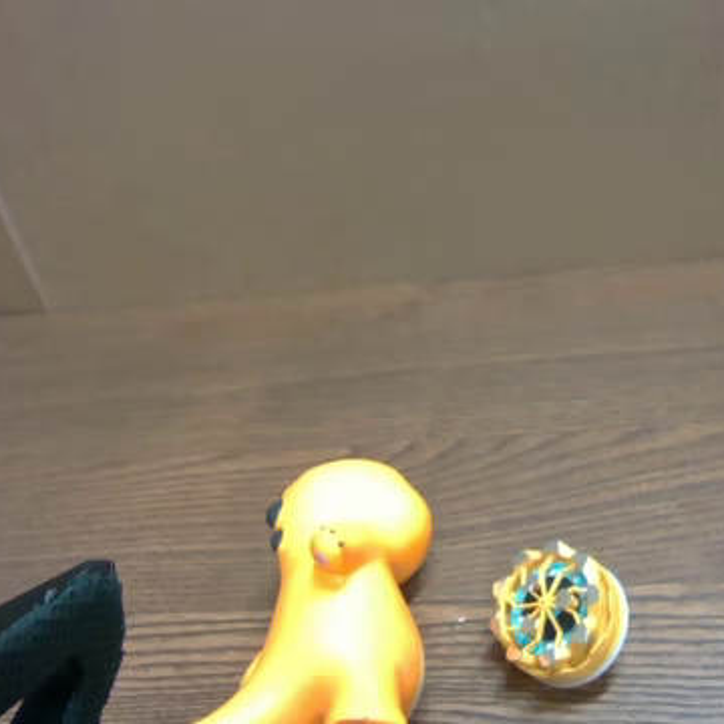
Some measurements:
Query: Are my fingertips within 10 inches of the orange toy @ (336, 670)?
Result: yes
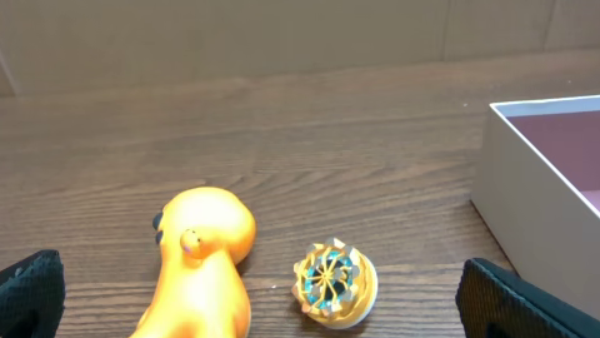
Query: Are my fingertips within 9.9 inches of the small round gold toy @ (335, 287)?
Result: yes
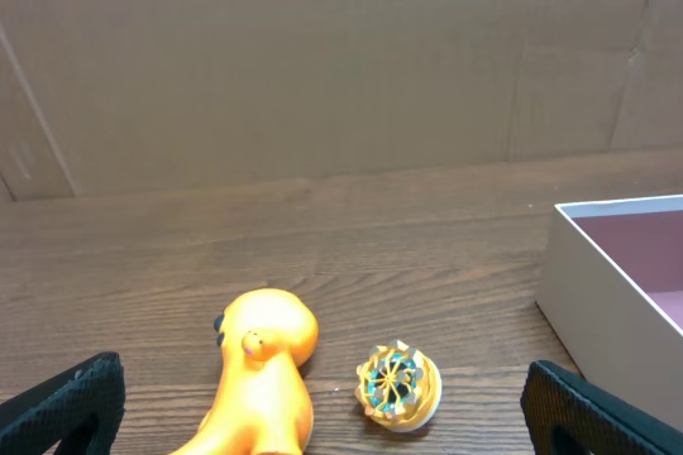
Query: Are my fingertips within 4 inches of the small round gold toy?
Result: no
